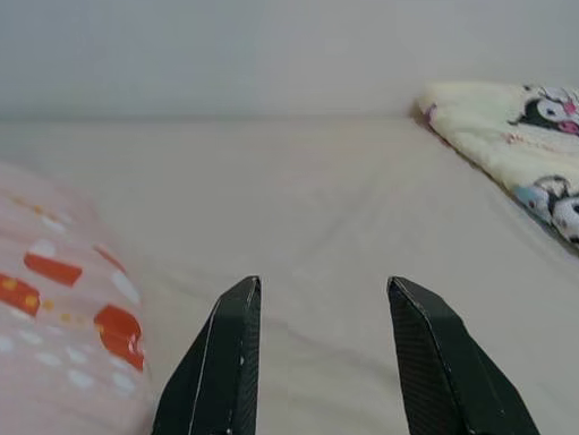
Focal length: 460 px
please estimate depth for pixel column 28, row 239
Give it in metres.
Relative to the camera, pixel column 28, row 239 sits at a depth of 0.327m.
please estimate depth for pixel column 168, row 421
Give it in metres.
Relative to the camera, pixel column 168, row 421 sits at a depth of 0.068m.
please estimate depth for pixel column 122, row 36
Give it in metres.
Relative to the camera, pixel column 122, row 36 sits at a depth of 0.800m.
please estimate depth for pixel column 147, row 73
Give it in metres.
Relative to the camera, pixel column 147, row 73 sits at a depth of 0.824m.
please estimate depth for pixel column 287, row 146
Give it in metres.
Relative to the camera, pixel column 287, row 146 sits at a depth of 0.851m.
please estimate depth for pixel column 14, row 263
Give it in metres.
Relative to the camera, pixel column 14, row 263 sits at a depth of 0.286m.
